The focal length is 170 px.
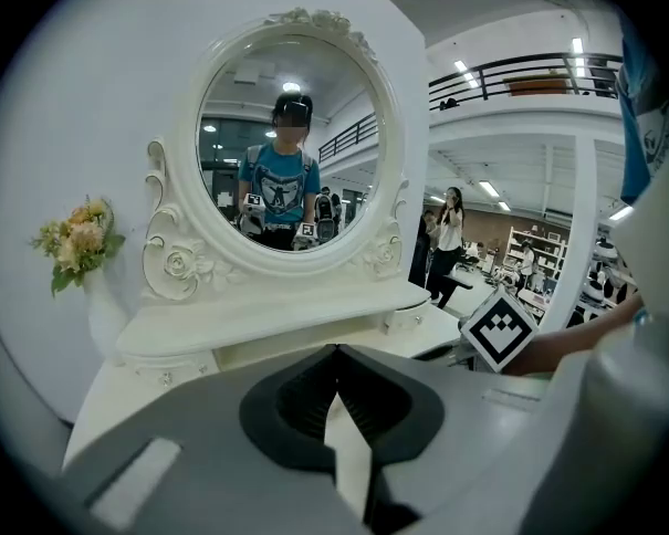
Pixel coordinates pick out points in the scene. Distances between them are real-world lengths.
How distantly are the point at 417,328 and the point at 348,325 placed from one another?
0.202 m

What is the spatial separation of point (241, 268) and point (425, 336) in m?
0.489

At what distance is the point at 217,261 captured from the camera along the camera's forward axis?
0.293 meters

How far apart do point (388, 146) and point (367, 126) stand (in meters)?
4.663

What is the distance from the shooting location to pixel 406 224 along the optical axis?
1.678 ft

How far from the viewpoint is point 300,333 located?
1.286ft

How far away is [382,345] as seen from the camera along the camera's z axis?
377mm

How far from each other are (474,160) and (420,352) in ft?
12.472

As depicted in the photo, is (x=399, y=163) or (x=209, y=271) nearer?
(x=209, y=271)

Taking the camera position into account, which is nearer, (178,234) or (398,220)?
(178,234)

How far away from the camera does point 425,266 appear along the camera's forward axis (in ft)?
4.157

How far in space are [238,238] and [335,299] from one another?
25.0 centimetres

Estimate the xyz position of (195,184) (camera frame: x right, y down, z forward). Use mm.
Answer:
(-241, -145, 221)

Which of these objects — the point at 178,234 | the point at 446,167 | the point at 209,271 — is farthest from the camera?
the point at 446,167

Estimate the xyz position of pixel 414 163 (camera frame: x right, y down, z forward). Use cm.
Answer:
(26.1, -34.3, 46.6)

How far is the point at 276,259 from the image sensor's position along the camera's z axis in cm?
34.1

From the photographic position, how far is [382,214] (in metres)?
0.440

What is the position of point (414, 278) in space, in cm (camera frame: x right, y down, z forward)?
(65.2, 8.6, 129.2)

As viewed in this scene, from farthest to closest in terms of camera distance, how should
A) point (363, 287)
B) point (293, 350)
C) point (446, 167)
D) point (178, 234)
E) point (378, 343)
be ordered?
point (446, 167), point (363, 287), point (378, 343), point (293, 350), point (178, 234)

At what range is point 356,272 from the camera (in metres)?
0.462

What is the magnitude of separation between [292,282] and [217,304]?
17.3 cm

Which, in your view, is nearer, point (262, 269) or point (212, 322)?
point (212, 322)

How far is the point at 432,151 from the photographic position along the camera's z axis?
2.479 meters
